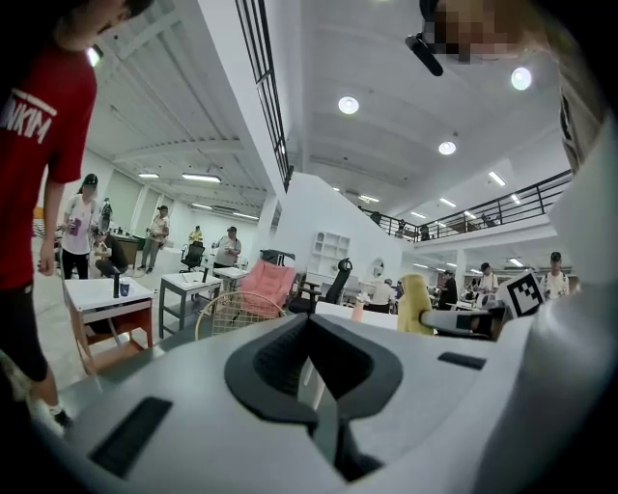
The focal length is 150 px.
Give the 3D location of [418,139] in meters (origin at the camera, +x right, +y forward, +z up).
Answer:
(4.007, 3.802, 3.824)

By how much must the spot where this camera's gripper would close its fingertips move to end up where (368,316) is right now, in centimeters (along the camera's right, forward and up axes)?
(46.0, 90.0, -51.2)

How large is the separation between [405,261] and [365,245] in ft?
17.152

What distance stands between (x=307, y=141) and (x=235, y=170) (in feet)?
12.077

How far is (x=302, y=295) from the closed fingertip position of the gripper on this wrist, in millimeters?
3503

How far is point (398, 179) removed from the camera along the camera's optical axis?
6.357 m

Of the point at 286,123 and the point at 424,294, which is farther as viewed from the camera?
the point at 286,123

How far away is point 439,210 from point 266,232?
33.121 feet

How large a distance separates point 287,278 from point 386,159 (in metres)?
6.521

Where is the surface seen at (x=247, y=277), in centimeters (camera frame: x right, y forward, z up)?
(-81.6, 184.7, -44.7)

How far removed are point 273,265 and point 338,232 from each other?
241.0 centimetres

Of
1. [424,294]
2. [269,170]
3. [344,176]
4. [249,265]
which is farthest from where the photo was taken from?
[344,176]

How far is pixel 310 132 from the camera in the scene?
4.927 m

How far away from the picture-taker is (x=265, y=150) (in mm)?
1986

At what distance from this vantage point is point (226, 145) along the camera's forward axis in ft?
5.943

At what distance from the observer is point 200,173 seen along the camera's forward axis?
2.967 m

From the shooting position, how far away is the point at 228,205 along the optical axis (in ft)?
16.671

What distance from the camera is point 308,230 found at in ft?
13.369

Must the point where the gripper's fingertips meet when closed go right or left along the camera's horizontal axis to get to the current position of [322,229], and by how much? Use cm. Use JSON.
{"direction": "right", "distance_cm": 38.7}

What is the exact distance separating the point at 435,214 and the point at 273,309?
36.254 feet

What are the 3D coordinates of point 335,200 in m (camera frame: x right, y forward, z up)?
(0.825, 4.216, 1.336)

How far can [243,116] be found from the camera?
118.8 centimetres

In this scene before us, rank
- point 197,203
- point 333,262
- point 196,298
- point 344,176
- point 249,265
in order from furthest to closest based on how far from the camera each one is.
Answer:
point 344,176 → point 197,203 → point 333,262 → point 249,265 → point 196,298

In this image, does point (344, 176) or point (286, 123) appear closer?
point (286, 123)

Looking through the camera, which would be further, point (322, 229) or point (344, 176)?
point (344, 176)

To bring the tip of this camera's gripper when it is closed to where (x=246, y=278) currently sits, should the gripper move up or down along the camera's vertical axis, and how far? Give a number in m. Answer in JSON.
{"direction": "down", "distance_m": 0.396}

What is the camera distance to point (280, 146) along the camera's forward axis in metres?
2.986
